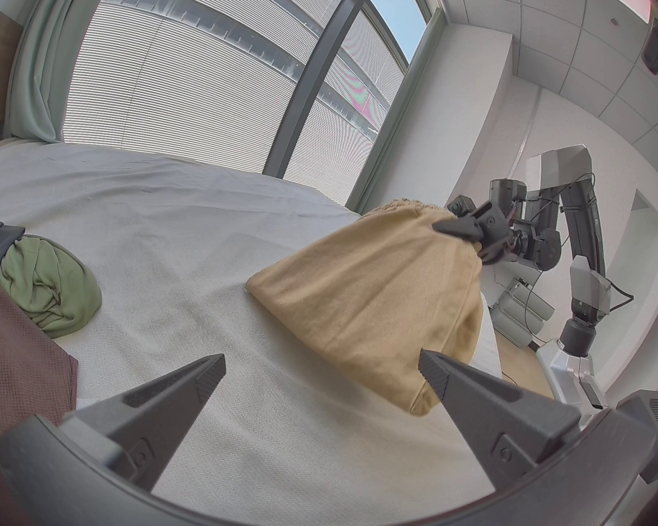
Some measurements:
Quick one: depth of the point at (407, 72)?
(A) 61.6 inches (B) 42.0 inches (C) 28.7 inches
(A)
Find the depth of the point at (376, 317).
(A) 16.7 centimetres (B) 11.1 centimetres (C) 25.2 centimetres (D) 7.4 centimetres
(A)
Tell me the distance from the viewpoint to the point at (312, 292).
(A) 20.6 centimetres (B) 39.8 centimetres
(A)
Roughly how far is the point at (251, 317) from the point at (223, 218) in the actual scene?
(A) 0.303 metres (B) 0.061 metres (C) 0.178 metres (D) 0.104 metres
(A)
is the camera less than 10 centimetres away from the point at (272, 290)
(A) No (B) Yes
(A)
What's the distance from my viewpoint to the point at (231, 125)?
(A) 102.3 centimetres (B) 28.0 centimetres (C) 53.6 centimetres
(A)
